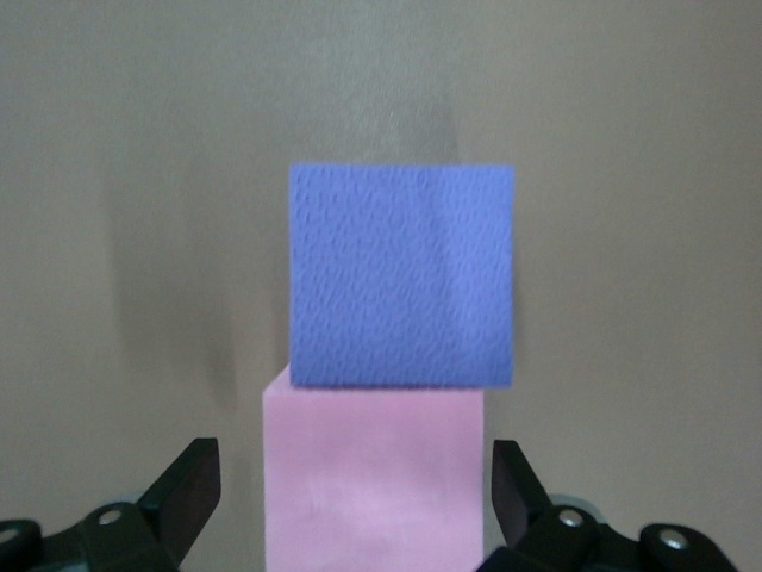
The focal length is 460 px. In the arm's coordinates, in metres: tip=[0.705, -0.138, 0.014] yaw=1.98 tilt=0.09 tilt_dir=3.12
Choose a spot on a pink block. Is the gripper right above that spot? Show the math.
Pink block: pixel (374, 470)
Going straight down, the gripper lands at: (355, 465)
Offset right in the picture ~ 0.006 m
Offset up in the picture ~ 0.014 m
Picture right, in the arm's axes = (cos(yaw), sin(yaw)) = (cos(1.98), sin(1.98)) = (-0.398, 0.917)
Picture up, in the arm's axes = (-sin(yaw), cos(yaw)) = (-0.917, -0.398)
Move = offset right * picture right + offset up * picture up = 0.006 * (-0.398, 0.917) + 0.014 * (-0.917, -0.398) = (-0.015, 0.000) m
New position = tip + move = (0.705, -0.138) + (-0.015, 0.000) = (0.690, -0.138) m
Length of the move = sqrt((-0.015)**2 + 0.000**2) = 0.015 m
Lined up (within 0.02 m)? 0.015 < 0.02, so yes
